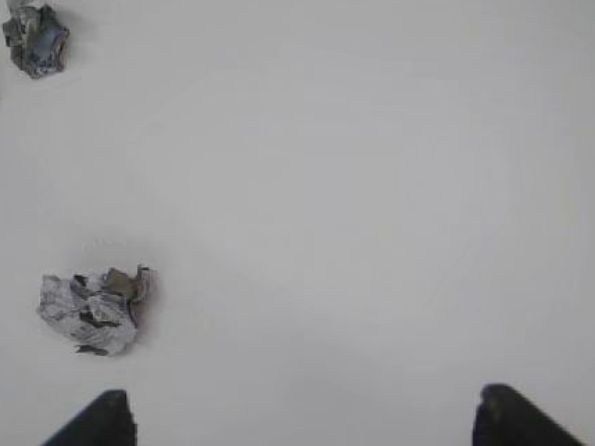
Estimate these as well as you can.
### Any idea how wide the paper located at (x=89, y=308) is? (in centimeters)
Around 4.5 centimeters across.

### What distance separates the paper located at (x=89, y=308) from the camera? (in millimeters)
Its depth is about 311 millimeters.

